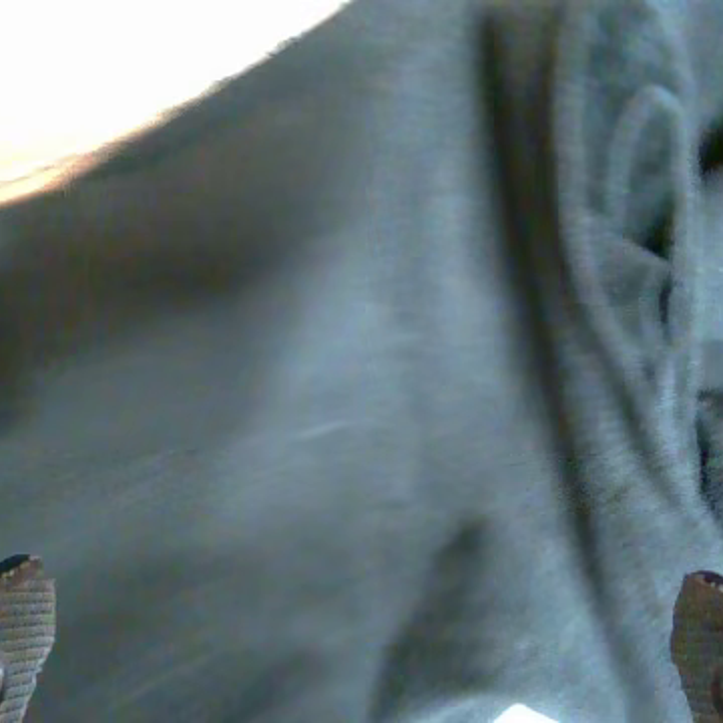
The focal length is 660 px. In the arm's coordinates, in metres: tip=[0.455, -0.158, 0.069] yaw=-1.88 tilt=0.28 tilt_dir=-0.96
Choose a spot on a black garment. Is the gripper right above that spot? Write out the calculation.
Black garment: at (398, 374)
Where the gripper would land: (314, 426)
Offset right in the image ≈ 0.021 m
Offset up in the image ≈ 0.013 m
Image right, in the arm's axes = (cos(yaw), sin(yaw)) = (cos(-1.88), sin(-1.88)) = (-0.304, -0.953)
Image up, in the arm's axes = (-sin(yaw), cos(yaw)) = (0.953, -0.304)
Move = offset right · image right + offset up · image up = 0.021 · (-0.304, -0.953) + 0.013 · (0.953, -0.304) = (0.006, -0.024) m
Goal = tip + move = (0.455, -0.158) + (0.006, -0.024) = (0.461, -0.182) m
Distance to move = √(0.006² + (-0.024)²) = 0.025 m
Lined up (within 0.02 m)? 0.025 ≥ 0.02, so no
